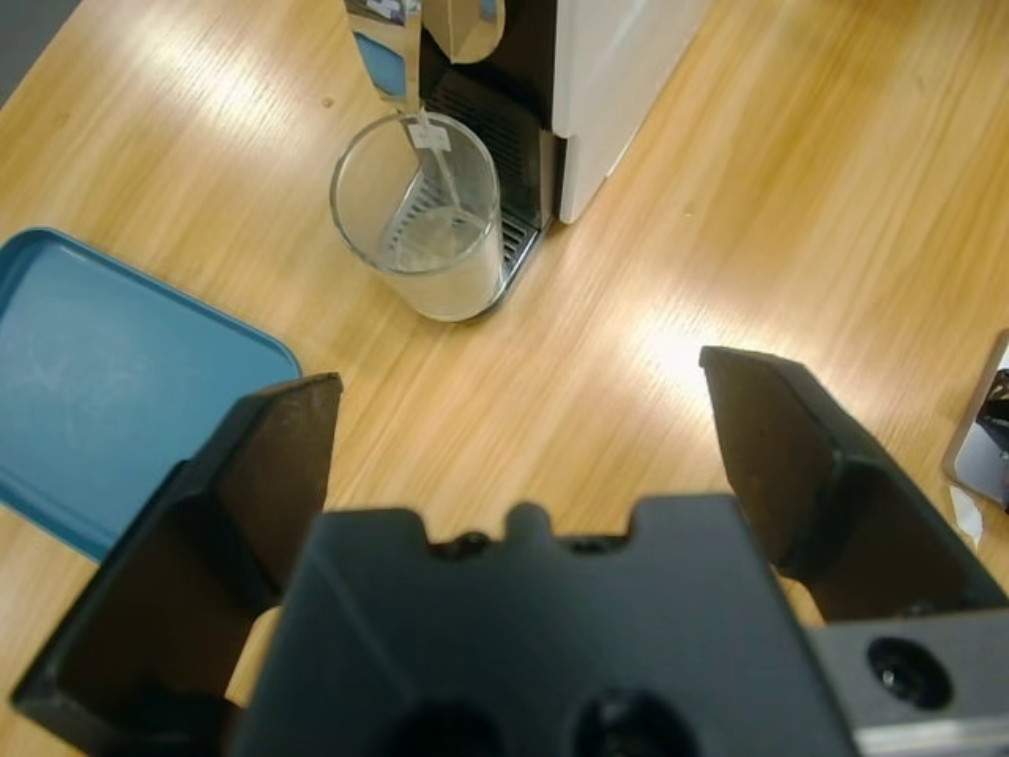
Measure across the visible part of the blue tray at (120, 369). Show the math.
Real size ≈ 17.4 cm
Edge pixels: (42, 525), (163, 284)
Size in the image = √((163 - 42)² + (525 - 284)²) = 270 px
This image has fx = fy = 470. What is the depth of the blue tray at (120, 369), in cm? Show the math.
Distance = focal length · real size / size in the image = 470 · 17.4 / 270 = 30.3 cm
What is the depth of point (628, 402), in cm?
29.5
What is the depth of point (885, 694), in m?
0.044
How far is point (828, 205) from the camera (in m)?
0.302
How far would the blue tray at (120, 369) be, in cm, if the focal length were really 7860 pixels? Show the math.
Distance = focal length · real size / size in the image = 7860 · 17.4 / 270 = 506.5 cm
